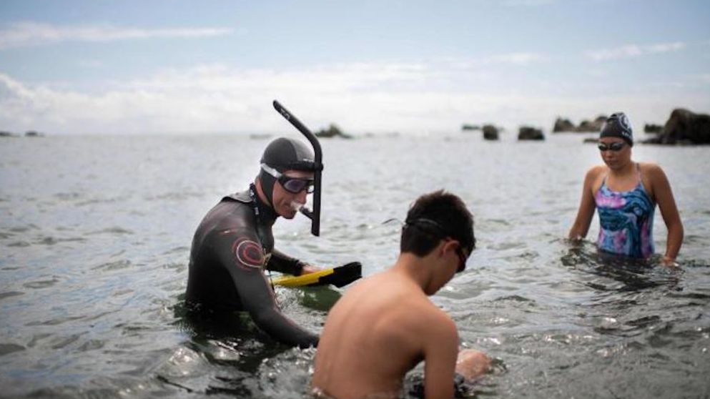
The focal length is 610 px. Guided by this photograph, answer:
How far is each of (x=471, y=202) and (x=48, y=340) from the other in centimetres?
1677

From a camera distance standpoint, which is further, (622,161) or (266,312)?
(622,161)

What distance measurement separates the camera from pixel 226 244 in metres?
5.66

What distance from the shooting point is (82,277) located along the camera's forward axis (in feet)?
31.1

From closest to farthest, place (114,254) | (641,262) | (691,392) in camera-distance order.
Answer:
(691,392), (641,262), (114,254)

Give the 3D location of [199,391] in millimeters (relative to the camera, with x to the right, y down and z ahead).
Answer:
(-1287, 1585, 5011)

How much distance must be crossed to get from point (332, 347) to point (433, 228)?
1.00 metres

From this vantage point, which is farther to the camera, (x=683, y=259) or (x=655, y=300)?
(x=683, y=259)

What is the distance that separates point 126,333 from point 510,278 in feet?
18.7

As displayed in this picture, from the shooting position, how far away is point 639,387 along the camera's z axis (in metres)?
5.05

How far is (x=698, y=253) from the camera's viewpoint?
1084cm

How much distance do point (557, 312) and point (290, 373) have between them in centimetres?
371

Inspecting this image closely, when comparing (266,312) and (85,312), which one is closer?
(266,312)

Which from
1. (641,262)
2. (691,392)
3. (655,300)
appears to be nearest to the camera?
(691,392)

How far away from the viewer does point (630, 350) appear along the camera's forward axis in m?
5.87

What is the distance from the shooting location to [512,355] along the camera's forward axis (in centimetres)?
589

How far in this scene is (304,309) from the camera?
7.56m

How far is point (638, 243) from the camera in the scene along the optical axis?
884cm

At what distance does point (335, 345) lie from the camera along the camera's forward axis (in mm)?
3869

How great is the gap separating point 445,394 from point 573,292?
16.4 ft

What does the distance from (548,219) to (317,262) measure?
25.9 ft

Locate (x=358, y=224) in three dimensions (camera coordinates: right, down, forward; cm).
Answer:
(9, 67, 1607)

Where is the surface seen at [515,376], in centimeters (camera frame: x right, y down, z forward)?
(139, 154, 529)
